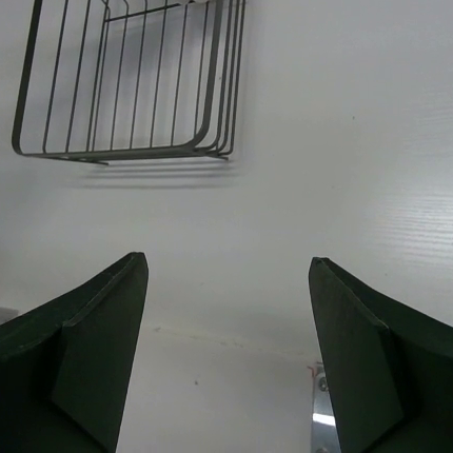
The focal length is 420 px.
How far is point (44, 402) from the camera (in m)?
0.070
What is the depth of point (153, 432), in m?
0.445
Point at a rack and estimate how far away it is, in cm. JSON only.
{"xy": [130, 74], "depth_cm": 54.2}
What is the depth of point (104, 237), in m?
0.524
